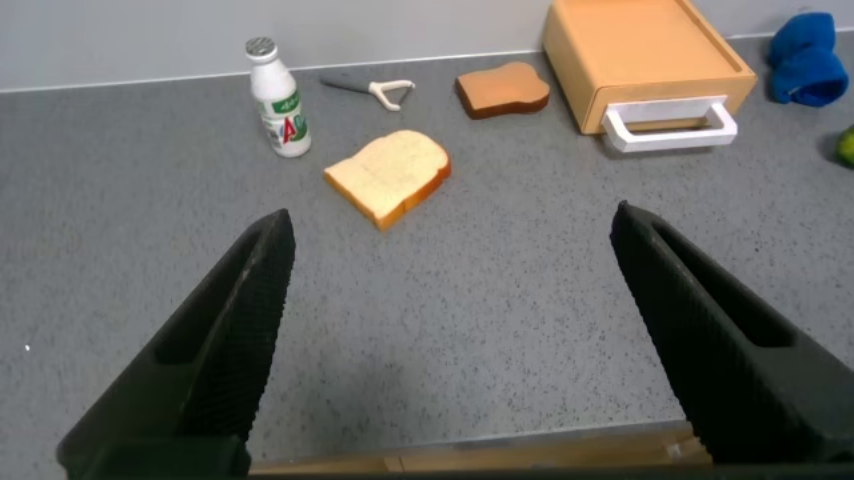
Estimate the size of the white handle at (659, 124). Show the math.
Real size ≈ 15.3 cm
Edge pixels: (606, 129), (732, 119)
Size in the image = √((732 − 606)² + (129 − 119)²) = 126 px
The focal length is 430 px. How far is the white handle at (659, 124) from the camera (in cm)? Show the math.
Depth = focal length × real size / size in the image = 430 × 15.3 / 126 = 52.2 cm
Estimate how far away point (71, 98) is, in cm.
65.8
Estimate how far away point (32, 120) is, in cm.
62.7
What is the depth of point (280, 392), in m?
0.39
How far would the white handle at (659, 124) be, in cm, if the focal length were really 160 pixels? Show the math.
Depth = focal length × real size / size in the image = 160 × 15.3 / 126 = 19.4 cm
